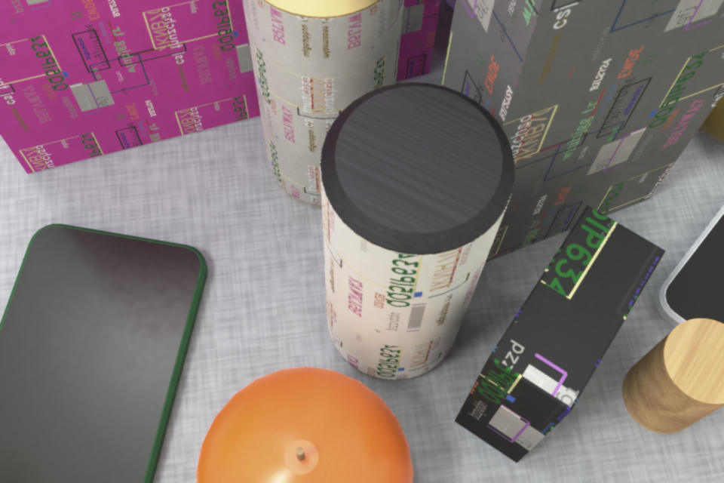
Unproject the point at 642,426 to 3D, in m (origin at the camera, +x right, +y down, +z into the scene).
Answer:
(0.110, 0.072, 0.340)

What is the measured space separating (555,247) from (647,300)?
43 mm

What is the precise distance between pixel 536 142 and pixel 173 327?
16.0cm

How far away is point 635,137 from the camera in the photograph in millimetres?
308

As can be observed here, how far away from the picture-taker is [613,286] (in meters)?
0.269

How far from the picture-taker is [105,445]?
0.325 m

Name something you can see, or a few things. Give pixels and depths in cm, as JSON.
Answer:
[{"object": "cylinder", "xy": [678, 378], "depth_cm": 29.8}, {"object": "box", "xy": [559, 335], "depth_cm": 26.2}]

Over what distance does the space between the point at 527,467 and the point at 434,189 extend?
0.150m

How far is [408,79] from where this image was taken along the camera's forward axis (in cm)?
40.4

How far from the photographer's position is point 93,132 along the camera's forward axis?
36.6cm

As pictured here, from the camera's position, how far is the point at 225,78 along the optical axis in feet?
1.182

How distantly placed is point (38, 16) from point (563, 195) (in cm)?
19.9

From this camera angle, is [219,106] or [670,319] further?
[219,106]

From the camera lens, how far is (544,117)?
0.864 ft

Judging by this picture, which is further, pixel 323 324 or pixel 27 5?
pixel 323 324

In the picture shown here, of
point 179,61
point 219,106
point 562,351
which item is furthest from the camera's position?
point 219,106

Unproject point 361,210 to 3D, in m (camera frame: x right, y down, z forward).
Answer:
(0.000, -0.008, 0.227)

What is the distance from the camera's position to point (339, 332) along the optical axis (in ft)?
1.053
